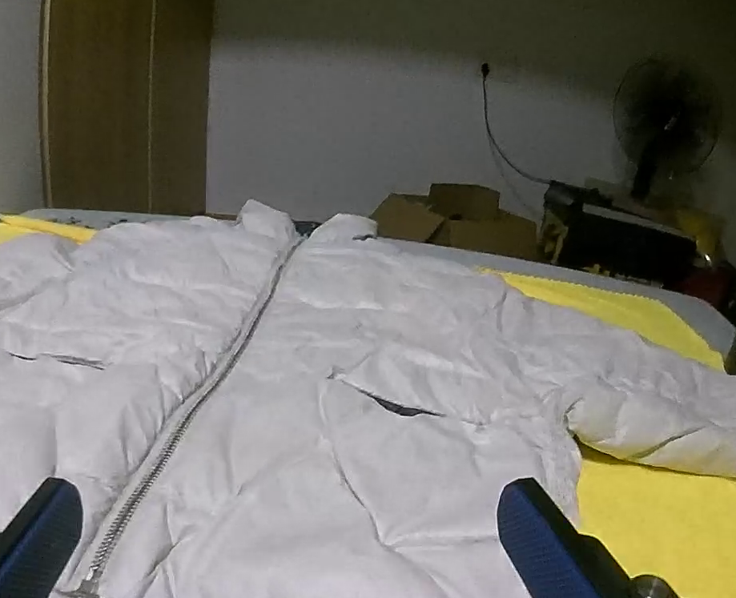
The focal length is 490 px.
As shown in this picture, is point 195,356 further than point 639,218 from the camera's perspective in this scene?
No

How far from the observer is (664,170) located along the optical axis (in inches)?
64.12

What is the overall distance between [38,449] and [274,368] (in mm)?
186

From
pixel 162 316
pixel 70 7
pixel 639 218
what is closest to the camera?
pixel 162 316

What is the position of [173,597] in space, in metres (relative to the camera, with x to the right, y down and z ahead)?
(-0.085, 0.137, 0.183)

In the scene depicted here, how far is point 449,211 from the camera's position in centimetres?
171.4

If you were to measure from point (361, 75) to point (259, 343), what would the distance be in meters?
1.681

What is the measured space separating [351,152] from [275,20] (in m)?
0.640

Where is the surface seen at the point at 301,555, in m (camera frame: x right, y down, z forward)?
(-0.028, 0.118, 0.204)

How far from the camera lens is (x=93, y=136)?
109.0cm

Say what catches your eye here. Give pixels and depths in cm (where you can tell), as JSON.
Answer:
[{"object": "standing fan", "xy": [666, 129], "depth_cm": 147.1}, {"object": "wooden wardrobe", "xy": [126, 36], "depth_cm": 114.6}, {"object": "white puffer jacket", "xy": [261, 419], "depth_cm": 30.1}, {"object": "yellow cloth", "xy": [709, 532]}]

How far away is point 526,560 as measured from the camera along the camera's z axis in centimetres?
9.2

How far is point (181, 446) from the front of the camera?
270mm

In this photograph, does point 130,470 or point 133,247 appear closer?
point 130,470

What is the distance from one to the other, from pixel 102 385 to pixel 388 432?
0.202 m

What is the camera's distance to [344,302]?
523mm

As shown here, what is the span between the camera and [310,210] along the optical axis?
2.042 metres

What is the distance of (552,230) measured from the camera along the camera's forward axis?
1.781 m
